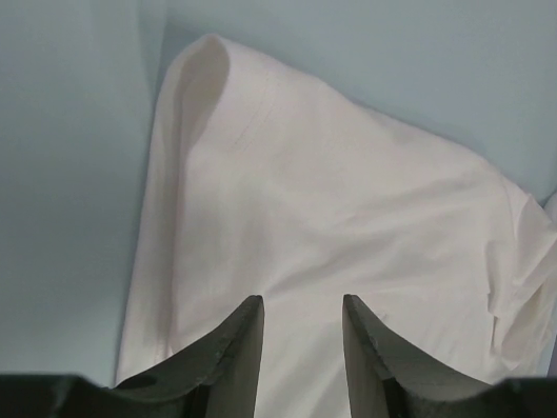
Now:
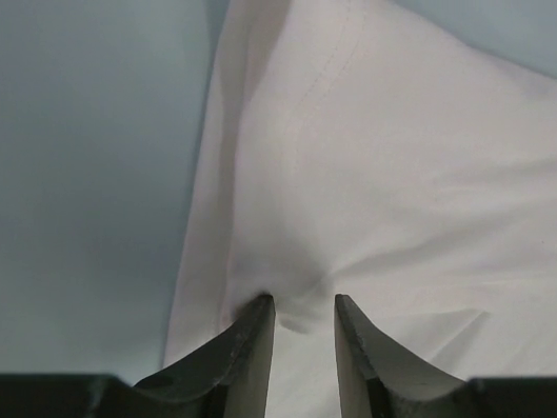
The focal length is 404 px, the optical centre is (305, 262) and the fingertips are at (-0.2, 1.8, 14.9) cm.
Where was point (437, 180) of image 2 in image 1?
[337, 209]
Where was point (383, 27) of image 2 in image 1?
[294, 87]
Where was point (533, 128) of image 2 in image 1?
[405, 165]
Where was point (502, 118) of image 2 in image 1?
[382, 157]
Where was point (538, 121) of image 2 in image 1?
[408, 159]
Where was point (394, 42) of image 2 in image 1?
[302, 98]
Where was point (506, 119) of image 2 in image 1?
[385, 158]
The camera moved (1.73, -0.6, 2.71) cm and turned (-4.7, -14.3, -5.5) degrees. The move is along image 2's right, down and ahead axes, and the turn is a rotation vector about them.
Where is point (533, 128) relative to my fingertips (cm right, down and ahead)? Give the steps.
In image 1: (405, 165)
Lens distortion: small
With the camera's turn undone = (405, 165) rotated by (4.7, 14.3, 5.5) degrees = (538, 133)
Parallax in x = 538 - 533 = 5 px, too small to triangulate
Depth by eye ~ 18.3 cm
Right of the camera ~ 10.5 cm
Down from the camera ~ -6.1 cm
Offset = (right, down, depth) - fingertips = (10.5, -6.1, 18.3) - (-0.2, 1.8, 14.9) = (10.7, -7.9, 3.4) cm
Is that point where the fingertips would close? no
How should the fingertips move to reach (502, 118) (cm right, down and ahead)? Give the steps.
In image 1: (382, 157)
Lens distortion: small, but the shift is too small to rely on once the turn is undone
Depth by eye ~ 17.1 cm
Right of the camera ~ 8.5 cm
Down from the camera ~ -6.2 cm
Offset = (right, down, depth) - fingertips = (8.5, -6.2, 17.1) - (-0.2, 1.8, 14.9) = (8.7, -8.0, 2.2) cm
Is that point where the fingertips would close? no
